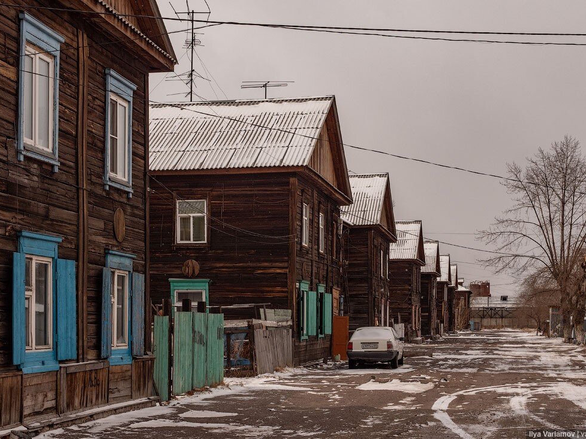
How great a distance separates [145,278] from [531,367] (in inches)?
668

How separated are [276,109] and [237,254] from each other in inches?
275

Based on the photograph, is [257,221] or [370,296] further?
[370,296]

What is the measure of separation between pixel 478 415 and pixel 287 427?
3581mm

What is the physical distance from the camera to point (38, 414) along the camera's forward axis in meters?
12.1

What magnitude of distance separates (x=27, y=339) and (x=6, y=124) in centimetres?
320

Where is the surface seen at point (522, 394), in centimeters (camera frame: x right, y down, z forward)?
(505, 386, 1783)

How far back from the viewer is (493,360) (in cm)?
3343

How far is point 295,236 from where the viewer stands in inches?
1099

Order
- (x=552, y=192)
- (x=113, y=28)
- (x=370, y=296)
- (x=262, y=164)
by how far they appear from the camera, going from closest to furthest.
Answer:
(x=113, y=28), (x=262, y=164), (x=370, y=296), (x=552, y=192)

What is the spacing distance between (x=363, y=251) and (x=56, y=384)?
110 feet

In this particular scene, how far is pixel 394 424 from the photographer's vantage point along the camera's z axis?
499 inches

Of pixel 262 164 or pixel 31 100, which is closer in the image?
pixel 31 100

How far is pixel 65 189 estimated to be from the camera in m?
13.4

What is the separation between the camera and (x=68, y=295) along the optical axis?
43.3 feet

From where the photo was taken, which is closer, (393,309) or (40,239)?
(40,239)

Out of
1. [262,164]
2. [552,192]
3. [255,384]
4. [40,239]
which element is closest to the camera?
[40,239]

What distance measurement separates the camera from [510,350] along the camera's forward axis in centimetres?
4554

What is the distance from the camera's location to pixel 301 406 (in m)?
15.6

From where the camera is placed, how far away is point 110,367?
14.7 meters

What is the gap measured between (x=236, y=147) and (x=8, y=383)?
18245 millimetres

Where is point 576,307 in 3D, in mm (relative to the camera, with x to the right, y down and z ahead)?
(18856, 5860, 53938)

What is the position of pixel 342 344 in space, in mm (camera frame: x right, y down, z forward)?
(2097, 5319, 34570)
